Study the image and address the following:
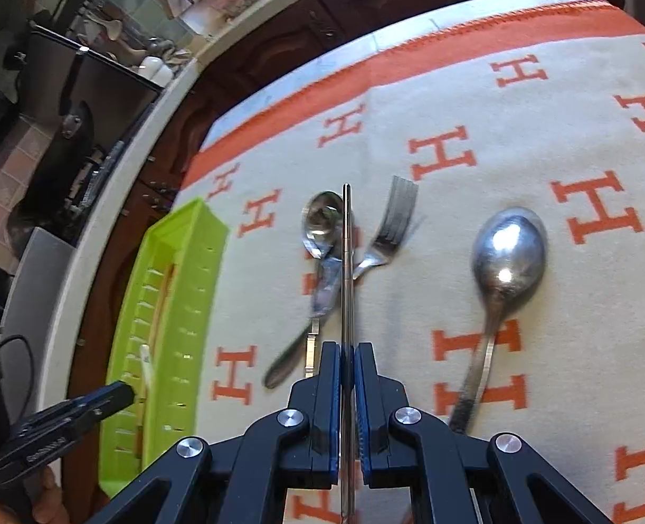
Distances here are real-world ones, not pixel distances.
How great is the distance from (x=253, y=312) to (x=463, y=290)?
157mm

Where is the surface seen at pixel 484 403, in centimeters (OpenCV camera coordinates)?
(7.6, 6.7, 12.9)

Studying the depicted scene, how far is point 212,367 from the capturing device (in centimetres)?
24.8

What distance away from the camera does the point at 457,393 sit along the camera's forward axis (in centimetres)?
13.9

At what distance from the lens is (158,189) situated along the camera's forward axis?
0.583m

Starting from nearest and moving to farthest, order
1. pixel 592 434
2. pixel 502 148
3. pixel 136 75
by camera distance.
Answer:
pixel 592 434
pixel 502 148
pixel 136 75

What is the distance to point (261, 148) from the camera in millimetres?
374

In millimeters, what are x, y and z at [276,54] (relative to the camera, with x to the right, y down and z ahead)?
(-124, -526, 699)

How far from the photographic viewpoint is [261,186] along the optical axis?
32.8 centimetres

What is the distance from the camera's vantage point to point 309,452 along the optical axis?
6.8 centimetres

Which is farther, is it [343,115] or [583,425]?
[343,115]

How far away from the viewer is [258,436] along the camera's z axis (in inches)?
2.77

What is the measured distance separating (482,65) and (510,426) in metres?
0.287

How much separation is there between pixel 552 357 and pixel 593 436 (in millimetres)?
45

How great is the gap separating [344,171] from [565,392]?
223mm

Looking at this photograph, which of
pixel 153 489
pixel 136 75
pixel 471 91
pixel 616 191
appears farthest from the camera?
pixel 136 75

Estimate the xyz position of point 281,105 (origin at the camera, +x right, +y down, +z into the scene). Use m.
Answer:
(-0.059, -0.214, 0.407)

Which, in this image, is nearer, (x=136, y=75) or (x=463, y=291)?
(x=463, y=291)

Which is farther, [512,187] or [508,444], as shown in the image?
[512,187]

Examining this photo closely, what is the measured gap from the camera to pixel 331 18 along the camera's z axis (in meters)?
0.601

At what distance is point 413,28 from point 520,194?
0.321m

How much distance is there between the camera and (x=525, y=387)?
121 millimetres

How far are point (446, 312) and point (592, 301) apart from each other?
79mm
